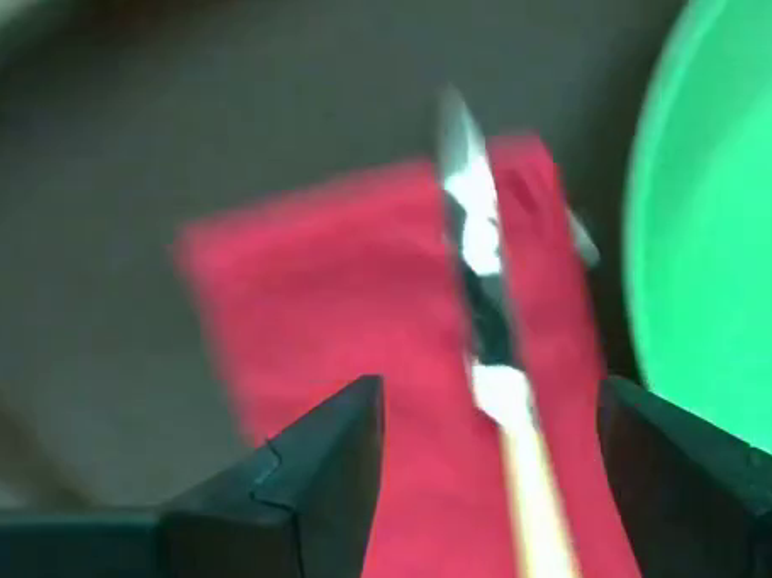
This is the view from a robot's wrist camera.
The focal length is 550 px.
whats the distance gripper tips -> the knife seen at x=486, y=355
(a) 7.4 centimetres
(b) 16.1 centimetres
a
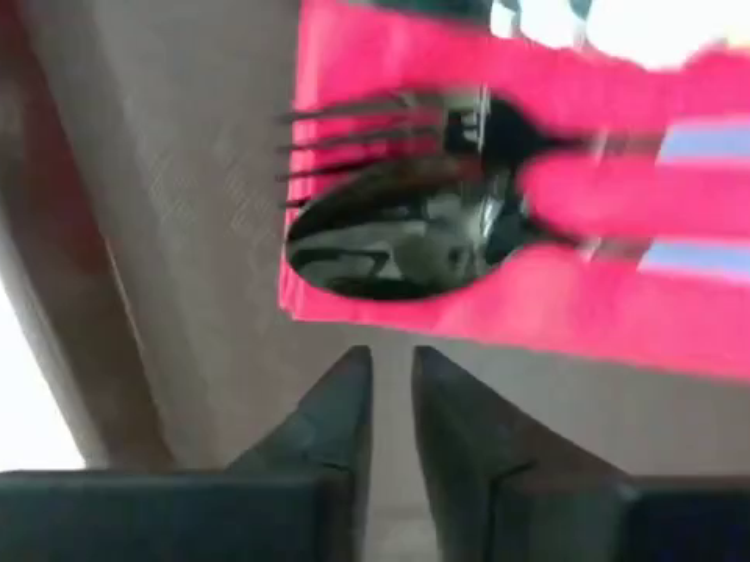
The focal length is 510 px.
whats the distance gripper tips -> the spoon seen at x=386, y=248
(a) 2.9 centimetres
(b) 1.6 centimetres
a
